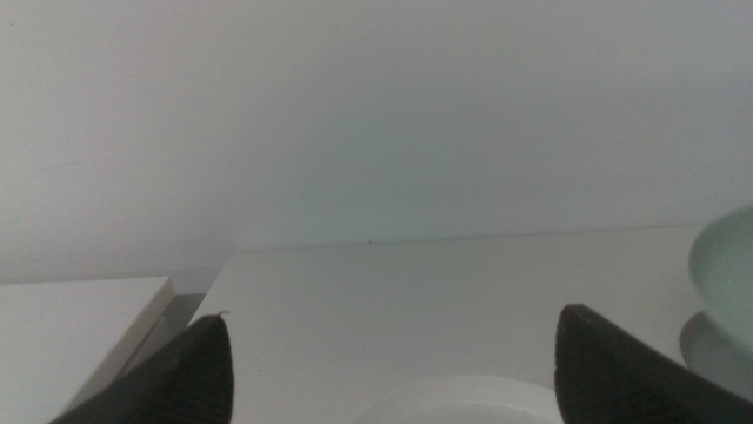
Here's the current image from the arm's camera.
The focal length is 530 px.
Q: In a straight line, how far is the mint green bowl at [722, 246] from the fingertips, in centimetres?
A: About 43.6 cm straight-line.
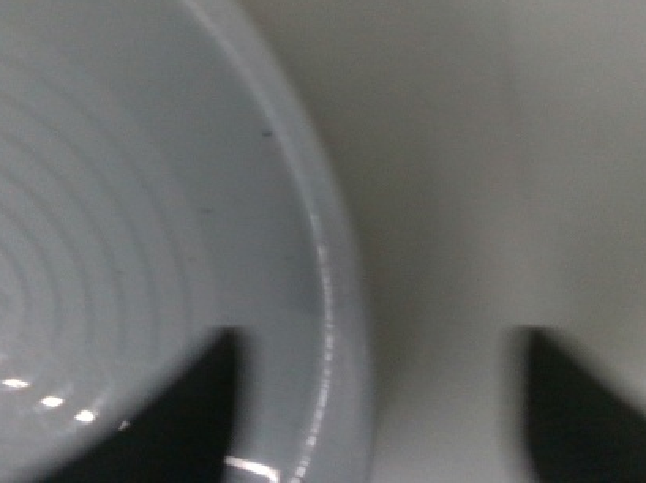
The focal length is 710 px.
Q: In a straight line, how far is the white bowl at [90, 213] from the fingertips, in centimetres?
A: About 6.7 cm straight-line.
